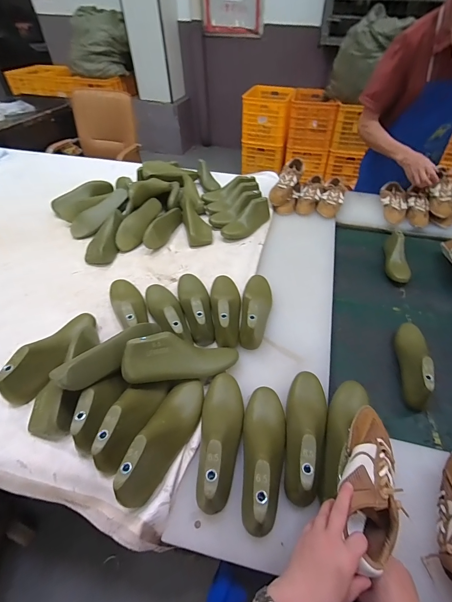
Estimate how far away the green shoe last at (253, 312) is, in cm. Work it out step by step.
Edge pixels: (259, 275), (251, 350)
Actual span ≈ 19.1 cm
Apparent span = √((259 - 251)² + (350 - 275)²) = 75 px
Focal length ≈ 300 px
Depth = focal length × actual span / apparent span = 300 × 19.1 / 75 = 76.4 cm
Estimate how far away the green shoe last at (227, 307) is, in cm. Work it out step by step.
Edge pixels: (225, 275), (225, 347)
Actual span ≈ 17.9 cm
Apparent span = 347 - 275 = 72 px
Depth = focal length × actual span / apparent span = 300 × 17.9 / 72 = 74.6 cm
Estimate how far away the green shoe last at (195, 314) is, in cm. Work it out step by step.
Edge pixels: (185, 274), (209, 345)
Actual span ≈ 18.9 cm
Apparent span = √((209 - 185)² + (345 - 274)²) = 75 px
Depth = focal length × actual span / apparent span = 300 × 18.9 / 75 = 75.6 cm
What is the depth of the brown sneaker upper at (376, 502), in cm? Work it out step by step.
Edge pixels: (359, 409), (381, 574)
Actual span ≈ 24.4 cm
Apparent span = √((381 - 359)² + (574 - 409)²) = 166 px
Depth = focal length × actual span / apparent span = 300 × 24.4 / 166 = 44.1 cm
